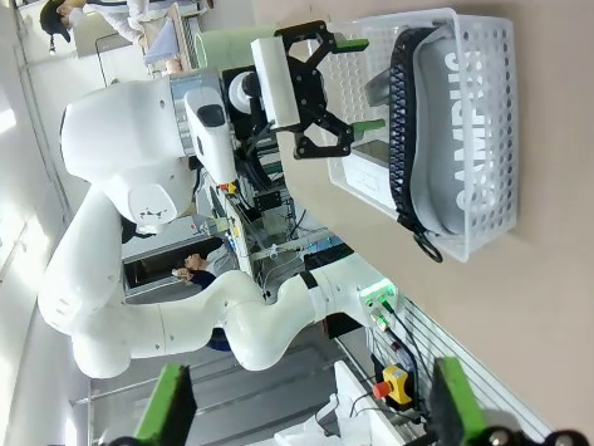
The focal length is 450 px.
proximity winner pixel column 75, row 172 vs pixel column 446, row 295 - pixel column 75, row 172
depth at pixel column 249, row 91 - 39.1 cm
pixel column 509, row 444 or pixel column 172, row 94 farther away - pixel column 172, row 94
